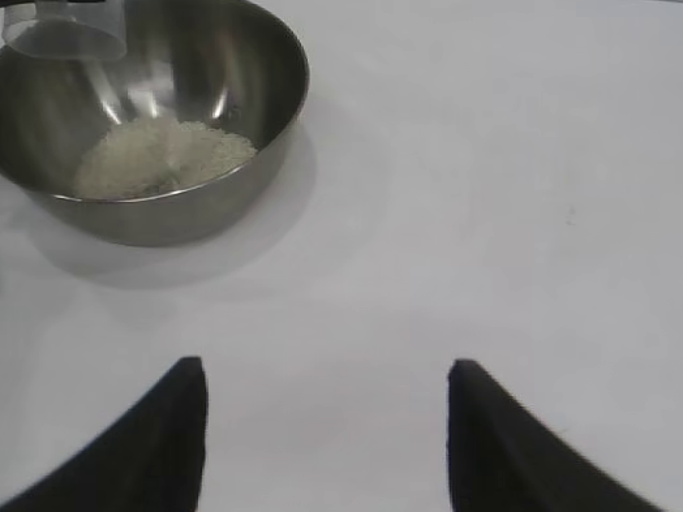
**Question:** How far is point (381,510) from me, looking through this camera?
A: 78.5 cm
B: 50.3 cm
C: 20.7 cm
D: 32.3 cm
**Answer:** D

**Question:** What is the distance between the camera and point (378,383)?
A: 67.5 cm
B: 36.4 cm
**Answer:** B

**Question:** Tell me the distance from the camera to point (352,275).
A: 41.1 cm
B: 74.4 cm
**Answer:** A

**Question:** Calculate the distance from point (482,168) to point (378,383).
A: 5.5 cm
B: 10.1 cm
C: 18.7 cm
**Answer:** C

**Question:** I'm wondering how far point (381,510) is from point (215,262).
A: 97.7 cm
B: 17.9 cm
C: 31.5 cm
D: 55.5 cm
**Answer:** B

**Question:** Tell me the distance from the camera to point (589,265).
A: 336.0 cm
B: 167.5 cm
C: 41.6 cm
D: 83.5 cm
**Answer:** C

**Question:** Depth to point (215,262), please.
A: 41.8 cm
B: 22.4 cm
**Answer:** A

**Question:** I'd like the distance from the camera to point (482,168).
A: 47.2 cm
B: 97.9 cm
**Answer:** A

